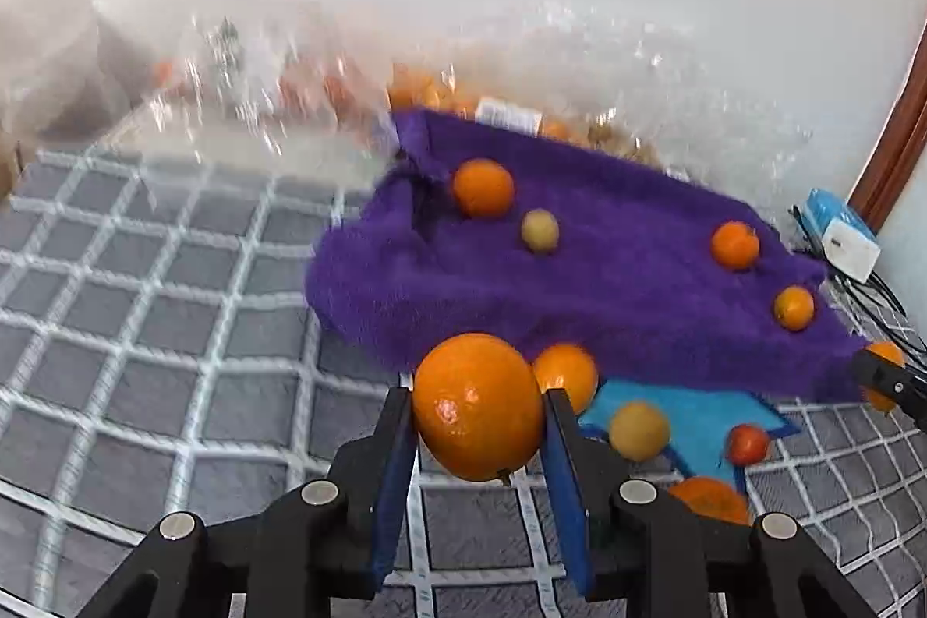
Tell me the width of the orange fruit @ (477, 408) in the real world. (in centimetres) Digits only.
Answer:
2.9
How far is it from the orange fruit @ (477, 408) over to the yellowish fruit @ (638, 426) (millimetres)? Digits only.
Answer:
118
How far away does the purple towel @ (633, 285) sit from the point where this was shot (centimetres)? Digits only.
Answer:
29.7
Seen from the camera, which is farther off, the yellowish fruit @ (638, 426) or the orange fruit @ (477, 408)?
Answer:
yellowish fruit
